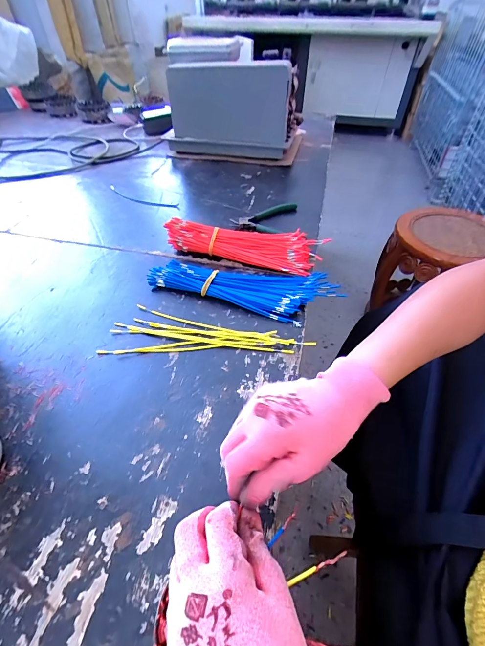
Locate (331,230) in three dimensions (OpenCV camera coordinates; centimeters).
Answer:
(46.3, -48.3, 166.2)

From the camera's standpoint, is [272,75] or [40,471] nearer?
[40,471]

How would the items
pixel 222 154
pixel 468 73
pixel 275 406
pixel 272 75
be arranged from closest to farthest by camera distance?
pixel 275 406 < pixel 272 75 < pixel 222 154 < pixel 468 73

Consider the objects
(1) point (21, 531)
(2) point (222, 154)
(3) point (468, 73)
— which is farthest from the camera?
(3) point (468, 73)

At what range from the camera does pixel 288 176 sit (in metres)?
0.800

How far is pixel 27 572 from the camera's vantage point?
0.266 m

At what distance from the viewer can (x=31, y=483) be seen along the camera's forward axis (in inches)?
12.39

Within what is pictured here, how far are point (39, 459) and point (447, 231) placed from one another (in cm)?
108.0

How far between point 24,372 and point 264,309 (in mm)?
324

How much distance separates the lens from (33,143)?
94.7cm

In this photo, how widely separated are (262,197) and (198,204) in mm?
142

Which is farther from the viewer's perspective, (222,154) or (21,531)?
(222,154)

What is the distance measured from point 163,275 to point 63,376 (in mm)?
199

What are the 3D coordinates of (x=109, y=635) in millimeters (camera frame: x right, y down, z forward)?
(-99, 233, 238)

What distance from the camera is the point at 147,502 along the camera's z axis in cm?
30.0

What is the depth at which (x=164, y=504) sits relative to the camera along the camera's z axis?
0.298 m

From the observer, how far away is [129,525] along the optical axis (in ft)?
0.944

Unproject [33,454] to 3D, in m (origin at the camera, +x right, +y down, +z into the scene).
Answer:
(-0.219, 0.137, 0.334)

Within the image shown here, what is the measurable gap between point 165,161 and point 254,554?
35.99 inches

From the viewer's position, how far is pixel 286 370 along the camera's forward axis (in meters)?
0.395

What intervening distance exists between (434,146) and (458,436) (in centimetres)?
186.6

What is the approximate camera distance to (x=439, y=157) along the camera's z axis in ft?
5.401

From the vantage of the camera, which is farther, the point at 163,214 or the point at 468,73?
the point at 468,73
